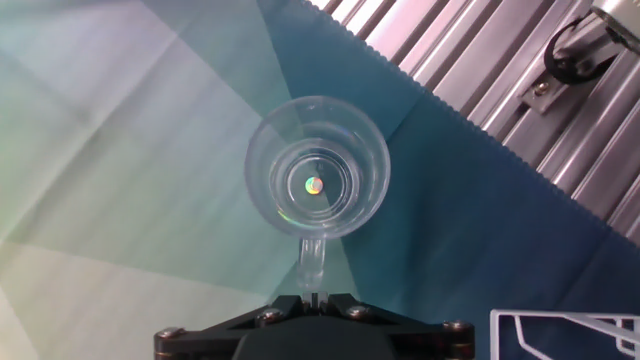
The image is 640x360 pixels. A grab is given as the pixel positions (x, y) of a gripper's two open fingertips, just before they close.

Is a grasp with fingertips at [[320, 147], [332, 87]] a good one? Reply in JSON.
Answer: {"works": true}

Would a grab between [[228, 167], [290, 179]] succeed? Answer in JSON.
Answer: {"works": true}

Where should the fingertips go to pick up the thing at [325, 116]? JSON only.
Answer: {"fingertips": [[234, 170], [281, 172]]}

